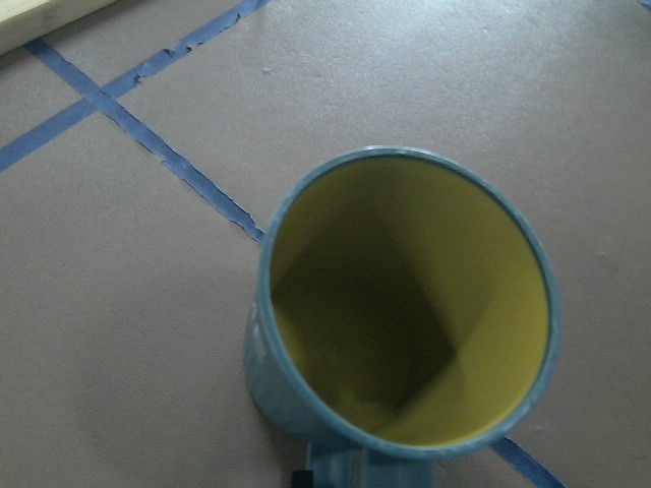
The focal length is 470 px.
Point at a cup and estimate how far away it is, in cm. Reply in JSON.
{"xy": [403, 334], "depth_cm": 20.6}
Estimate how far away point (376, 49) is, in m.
0.295
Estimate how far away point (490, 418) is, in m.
0.123
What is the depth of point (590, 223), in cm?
27.5
